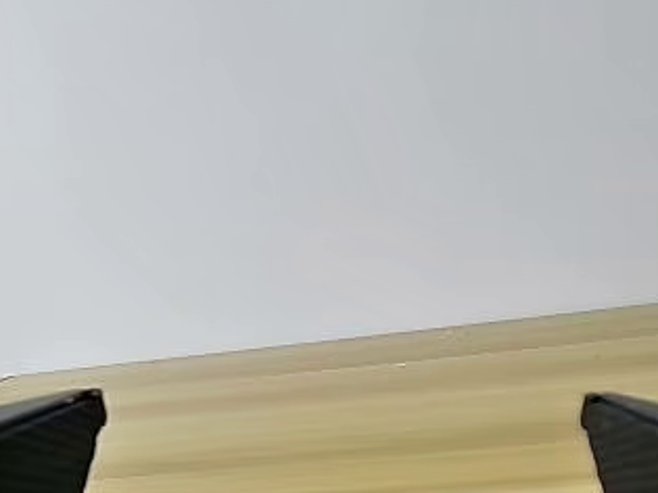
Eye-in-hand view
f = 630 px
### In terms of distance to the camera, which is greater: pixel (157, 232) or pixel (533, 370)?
Pixel (157, 232)

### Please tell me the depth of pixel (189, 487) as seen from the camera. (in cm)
Approx. 34.7 centimetres

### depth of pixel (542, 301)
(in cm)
Approx. 59.9 centimetres

